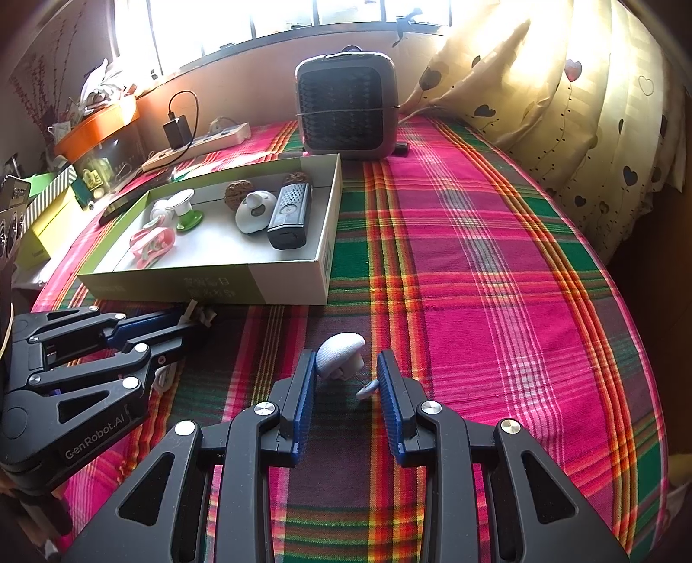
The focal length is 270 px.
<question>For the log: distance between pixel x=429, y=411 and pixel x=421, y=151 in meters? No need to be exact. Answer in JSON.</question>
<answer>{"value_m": 0.33}</answer>
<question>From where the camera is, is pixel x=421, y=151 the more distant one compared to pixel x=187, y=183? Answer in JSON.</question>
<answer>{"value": true}</answer>
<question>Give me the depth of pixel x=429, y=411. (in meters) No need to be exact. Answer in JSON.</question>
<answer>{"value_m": 0.08}</answer>
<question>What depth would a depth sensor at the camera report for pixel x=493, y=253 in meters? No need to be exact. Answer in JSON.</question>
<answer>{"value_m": 0.17}</answer>
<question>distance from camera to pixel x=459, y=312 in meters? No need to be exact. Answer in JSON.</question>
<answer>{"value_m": 0.15}</answer>
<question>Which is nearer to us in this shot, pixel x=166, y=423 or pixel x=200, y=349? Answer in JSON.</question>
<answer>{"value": "pixel x=166, y=423"}</answer>
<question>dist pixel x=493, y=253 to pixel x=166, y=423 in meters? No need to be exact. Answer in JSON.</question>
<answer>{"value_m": 0.24}</answer>
